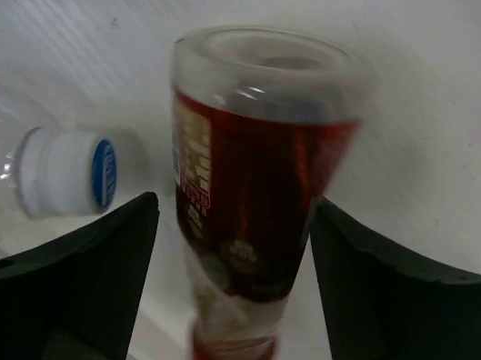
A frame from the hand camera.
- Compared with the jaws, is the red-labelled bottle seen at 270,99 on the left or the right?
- The answer is right.
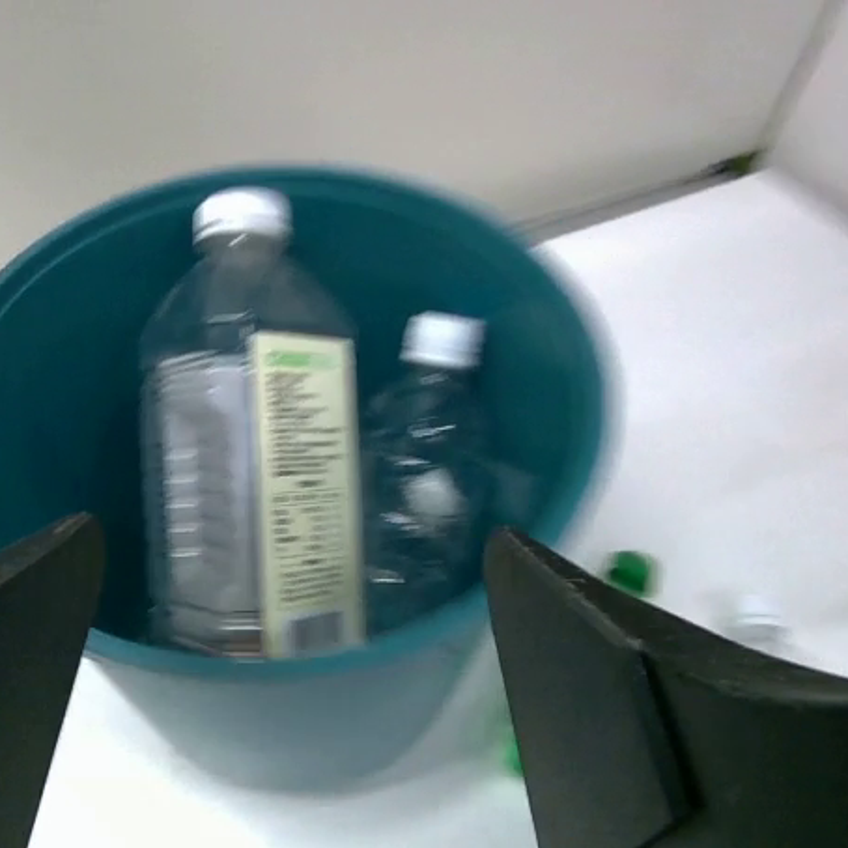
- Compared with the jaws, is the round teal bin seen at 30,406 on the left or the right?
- The answer is left.
